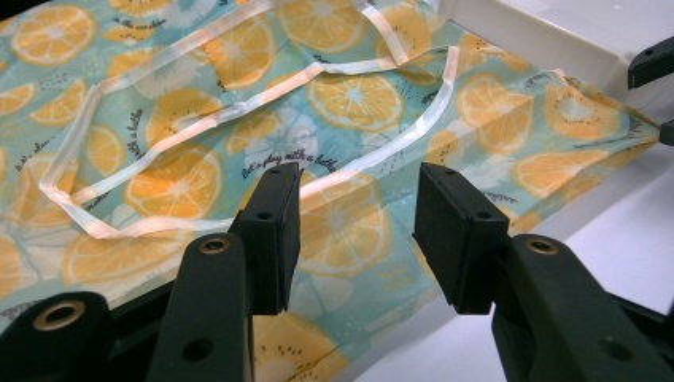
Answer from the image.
> farther from camera: the spot at pixel (353, 140) than the spot at pixel (216, 40)? Reply YES or NO.
NO
> what is distance of the spot at pixel (18, 150) to the camera
In centimetres, please.
about 18.8 cm
> Estimate the distance between the camera and the spot at pixel (444, 276). In centimetres, please.
about 9.0 cm
> Please report the distance between the lens and the spot at pixel (439, 93). In centimetres, please.
about 18.4 cm
